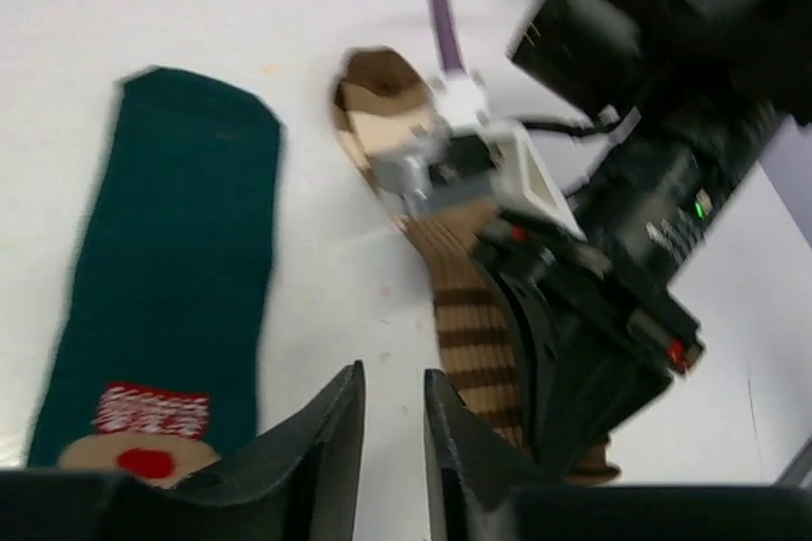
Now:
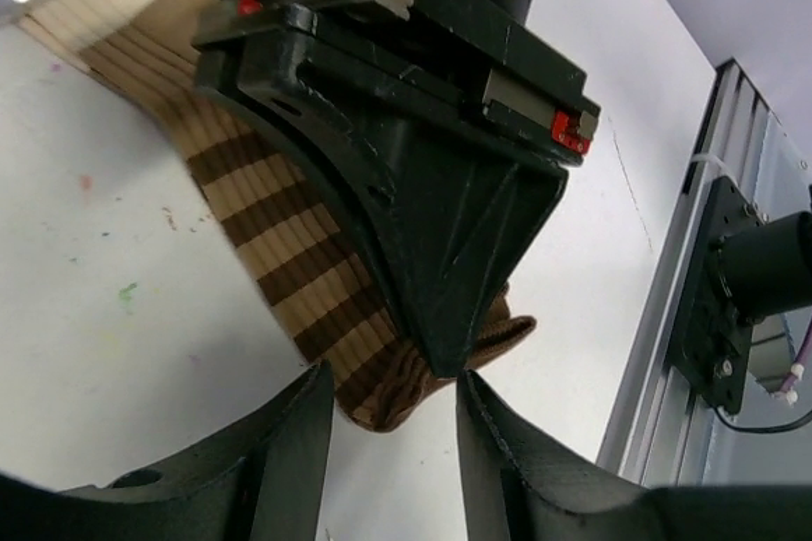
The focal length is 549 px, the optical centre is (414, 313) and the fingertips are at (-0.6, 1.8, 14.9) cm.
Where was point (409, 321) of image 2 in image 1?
[535, 433]
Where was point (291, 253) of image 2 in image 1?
[473, 365]
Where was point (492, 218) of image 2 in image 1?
[612, 389]
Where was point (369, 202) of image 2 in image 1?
[541, 353]
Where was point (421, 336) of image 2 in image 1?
[539, 447]
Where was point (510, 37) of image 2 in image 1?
[651, 290]
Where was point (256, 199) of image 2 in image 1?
[469, 326]
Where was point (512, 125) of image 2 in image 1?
[643, 340]
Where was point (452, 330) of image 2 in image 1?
[560, 452]
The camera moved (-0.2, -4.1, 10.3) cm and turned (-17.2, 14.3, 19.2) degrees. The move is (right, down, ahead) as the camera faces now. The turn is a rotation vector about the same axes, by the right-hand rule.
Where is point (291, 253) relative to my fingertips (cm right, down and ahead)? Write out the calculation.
Same point in image 1: (473, 365)
Lens distortion: small
Corrected for the turn = (473, 365) rotated by (17.2, -14.3, -19.2) degrees = (323, 201)
Disparity in y = 201 - 253 = -52 px
Pixels from centre = 201 - 313 = -112 px
Depth = (focal length * move down - pixels from centre * move ahead) / disparity = (549 * (-4.1) - (-112) * 10.3) / (-52) = (-2250.9 - (-1153.6)) / (-52) = -1097.3 / (-52) = 21.1 cm
Right of the camera = (x - centre x) * depth / focal length = (291 - 414) * 21.1 / 549 = -4.7 cm
Down from the camera = (y - centre y) * depth / focal length = (253 - 313) * 21.1 / 549 = -2.3 cm
Offset = (right, down, depth) - fingertips = (-4.7, -2.3, 21.1) - (-0.6, 1.8, 14.9) = (-4.1, -4.1, 6.2) cm
Between the fingers? no
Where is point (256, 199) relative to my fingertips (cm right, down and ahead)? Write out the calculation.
Same point in image 1: (469, 326)
Lens distortion: small
Corrected for the turn = (469, 326) rotated by (17.2, -14.3, -19.2) degrees = (305, 163)
Disparity in x = 305 - 256 = 49 px
Pixels from centre = 305 - 414 = -109 px
Depth = (focal length * move right - pixels from centre * move ahead) / disparity = (549 * (-0.2) - (-109) * 10.3) / 49 = (-109.8 - (-1122.7)) / 49 = 1012.9 / 49 = 20.7 cm
Right of the camera = (x - centre x) * depth / focal length = (256 - 414) * 20.7 / 549 = -6.0 cm
Down from the camera = (y - centre y) * depth / focal length = (199 - 313) * 20.7 / 549 = -4.3 cm
Offset = (right, down, depth) - fingertips = (-6.0, -4.3, 20.7) - (-0.6, 1.8, 14.9) = (-5.4, -6.1, 5.8) cm
Between the fingers? no
